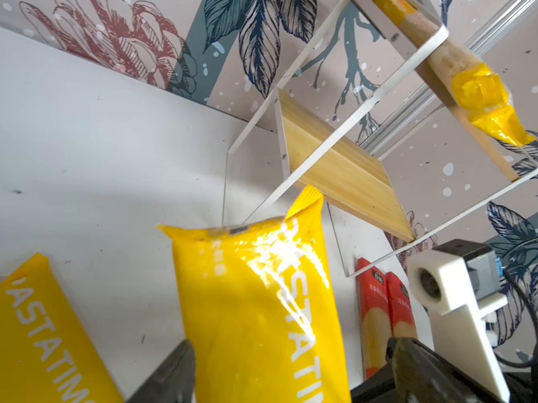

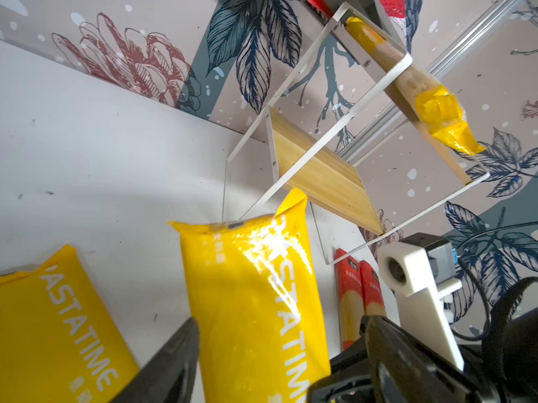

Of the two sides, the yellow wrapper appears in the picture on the left.
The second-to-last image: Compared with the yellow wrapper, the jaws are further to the right in the image.
